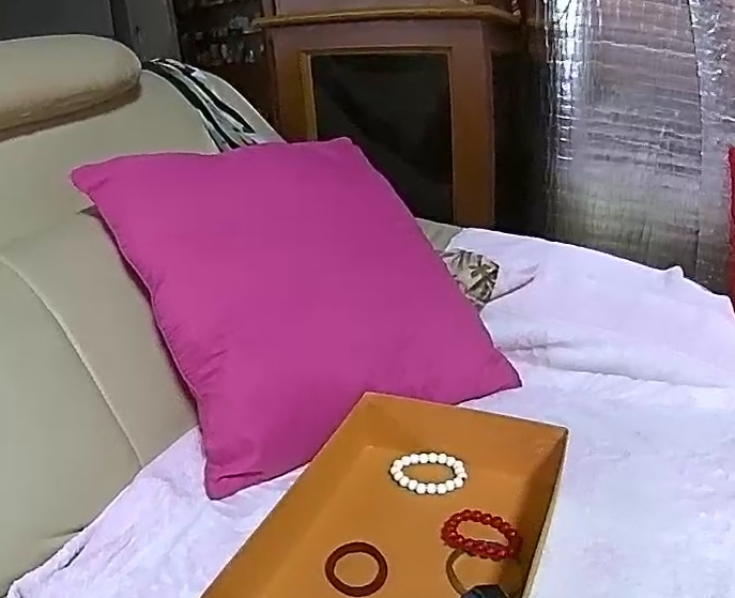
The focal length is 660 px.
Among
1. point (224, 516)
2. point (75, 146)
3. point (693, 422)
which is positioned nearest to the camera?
point (224, 516)

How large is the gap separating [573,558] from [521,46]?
1.019 m

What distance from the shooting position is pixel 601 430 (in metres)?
0.664

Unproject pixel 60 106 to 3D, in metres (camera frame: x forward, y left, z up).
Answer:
(0.728, 0.362, 0.253)

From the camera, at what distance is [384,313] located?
66.6 centimetres

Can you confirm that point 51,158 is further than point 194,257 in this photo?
Yes

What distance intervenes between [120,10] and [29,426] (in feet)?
15.063

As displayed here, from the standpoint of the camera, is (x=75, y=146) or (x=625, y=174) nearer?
(x=75, y=146)

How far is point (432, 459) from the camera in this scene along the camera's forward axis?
0.602 m

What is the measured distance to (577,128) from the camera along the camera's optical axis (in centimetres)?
123.5

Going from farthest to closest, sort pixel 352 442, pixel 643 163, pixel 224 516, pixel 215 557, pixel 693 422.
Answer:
pixel 643 163, pixel 693 422, pixel 352 442, pixel 224 516, pixel 215 557

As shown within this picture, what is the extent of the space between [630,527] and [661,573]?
5.8cm

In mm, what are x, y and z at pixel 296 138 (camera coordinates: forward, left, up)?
(1252, 126, 313)

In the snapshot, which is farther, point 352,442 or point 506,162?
point 506,162

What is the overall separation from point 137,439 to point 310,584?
23.2cm

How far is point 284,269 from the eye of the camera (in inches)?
24.77

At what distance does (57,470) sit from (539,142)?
1.093m

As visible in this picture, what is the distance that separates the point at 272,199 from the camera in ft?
2.199

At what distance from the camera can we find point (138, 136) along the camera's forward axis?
853 mm

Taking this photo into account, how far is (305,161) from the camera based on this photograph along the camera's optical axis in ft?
2.431

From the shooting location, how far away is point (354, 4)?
1.106 m

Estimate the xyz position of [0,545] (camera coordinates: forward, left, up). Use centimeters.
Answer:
(46.0, 30.4, -20.4)

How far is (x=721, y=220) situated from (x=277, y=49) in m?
0.907
